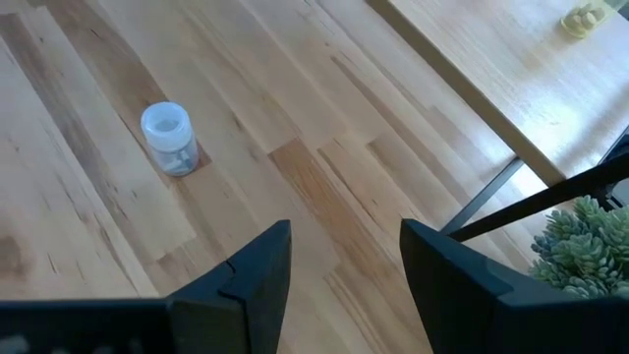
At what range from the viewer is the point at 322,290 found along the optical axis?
26.0 centimetres

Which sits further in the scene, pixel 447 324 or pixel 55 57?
pixel 55 57

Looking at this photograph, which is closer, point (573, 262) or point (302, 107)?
point (573, 262)

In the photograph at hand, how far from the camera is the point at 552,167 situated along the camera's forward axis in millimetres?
171

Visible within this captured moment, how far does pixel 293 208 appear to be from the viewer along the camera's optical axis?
0.924 feet

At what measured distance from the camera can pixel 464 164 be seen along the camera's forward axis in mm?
351

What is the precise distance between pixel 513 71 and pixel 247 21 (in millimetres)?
282

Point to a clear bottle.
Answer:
(169, 139)

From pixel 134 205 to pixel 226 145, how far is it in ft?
0.29

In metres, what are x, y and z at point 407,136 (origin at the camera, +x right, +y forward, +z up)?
(0.094, 0.347, 0.046)

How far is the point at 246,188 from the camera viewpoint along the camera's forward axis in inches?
10.96

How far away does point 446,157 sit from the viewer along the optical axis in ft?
1.14

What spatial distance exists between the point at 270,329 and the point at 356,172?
0.24 m

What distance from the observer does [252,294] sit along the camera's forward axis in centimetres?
6.3

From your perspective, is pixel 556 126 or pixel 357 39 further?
pixel 357 39

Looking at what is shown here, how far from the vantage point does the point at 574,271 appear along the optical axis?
0.726ft

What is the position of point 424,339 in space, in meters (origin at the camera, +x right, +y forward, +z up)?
(0.086, 0.266, -0.135)

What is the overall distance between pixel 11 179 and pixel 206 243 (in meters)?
0.15
